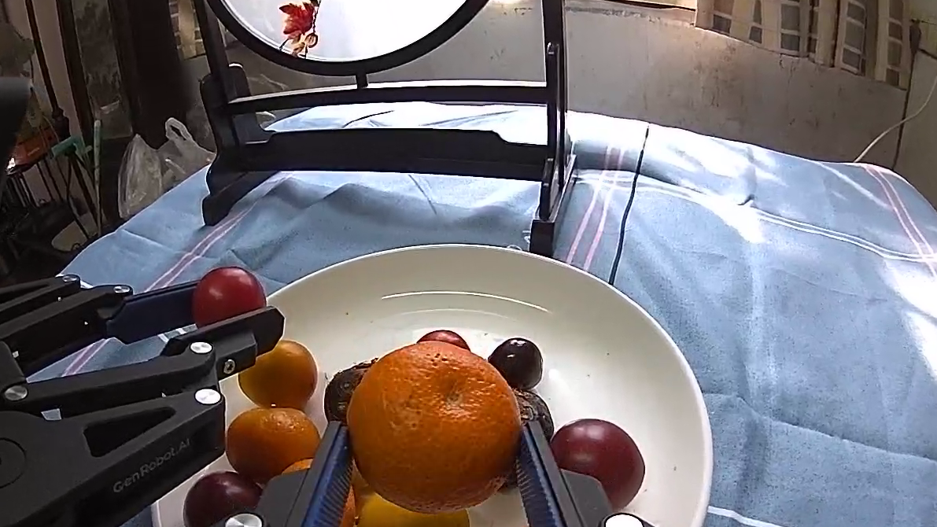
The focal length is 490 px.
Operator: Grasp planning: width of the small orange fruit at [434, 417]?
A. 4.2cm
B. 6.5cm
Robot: A
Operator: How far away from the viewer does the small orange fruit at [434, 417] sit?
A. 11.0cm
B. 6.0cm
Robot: A
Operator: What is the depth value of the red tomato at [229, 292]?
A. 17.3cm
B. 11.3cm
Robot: A
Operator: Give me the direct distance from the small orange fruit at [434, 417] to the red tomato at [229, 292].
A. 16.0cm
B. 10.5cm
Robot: B
